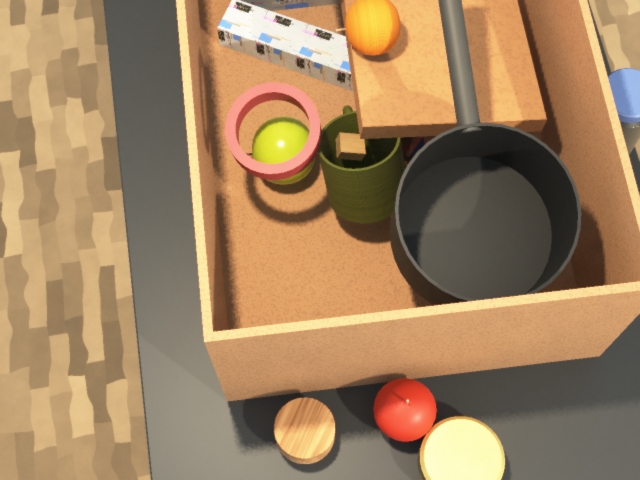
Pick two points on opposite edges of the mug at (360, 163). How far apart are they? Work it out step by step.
Physical size ~ 8.2 cm
Endpoints: (322, 169), (402, 157)
Apparent size = sqrt((402 - 322)**2 + (169 - 157)**2) = 81 px
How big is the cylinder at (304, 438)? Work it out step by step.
Physical size ~ 6.6 cm
Endpoints: (304, 397), (304, 463)
Apparent size = 463 - 397 = 66 px
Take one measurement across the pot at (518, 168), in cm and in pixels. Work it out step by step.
Physical size ~ 14.1 cm
Endpoints: (422, 147), (573, 180)
Apparent size = sqrt((573 - 422)**2 + (180 - 147)**2) = 155 px
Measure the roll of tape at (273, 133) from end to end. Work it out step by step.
Physical size ~ 9.9 cm
Endpoints: (273, 83), (273, 179)
Apparent size = 179 - 83 = 96 px
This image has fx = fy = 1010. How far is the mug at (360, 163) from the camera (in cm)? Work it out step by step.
Distance from the camera = focal length * physical size / apparent size = 1010 * 8.2 / 81 = 102.2 cm
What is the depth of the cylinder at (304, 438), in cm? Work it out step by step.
Distance from the camera = focal length * physical size / apparent size = 1010 * 6.6 / 66 = 101.0 cm
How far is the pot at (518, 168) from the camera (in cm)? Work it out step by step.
Distance from the camera = focal length * physical size / apparent size = 1010 * 14.1 / 155 = 91.9 cm
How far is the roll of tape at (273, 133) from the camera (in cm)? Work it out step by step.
Distance from the camera = focal length * physical size / apparent size = 1010 * 9.9 / 96 = 104.2 cm
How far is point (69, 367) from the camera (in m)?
1.783
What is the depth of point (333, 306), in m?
1.096
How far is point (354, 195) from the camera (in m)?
1.039
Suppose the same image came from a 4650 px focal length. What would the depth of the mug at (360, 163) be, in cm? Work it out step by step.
Distance from the camera = focal length * physical size / apparent size = 4650 * 8.2 / 81 = 470.7 cm
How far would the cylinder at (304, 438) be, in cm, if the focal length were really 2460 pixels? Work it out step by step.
Distance from the camera = focal length * physical size / apparent size = 2460 * 6.6 / 66 = 246.0 cm
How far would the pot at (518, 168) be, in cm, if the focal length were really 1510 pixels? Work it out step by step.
Distance from the camera = focal length * physical size / apparent size = 1510 * 14.1 / 155 = 137.4 cm
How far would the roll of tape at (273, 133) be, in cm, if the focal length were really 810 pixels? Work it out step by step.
Distance from the camera = focal length * physical size / apparent size = 810 * 9.9 / 96 = 83.5 cm
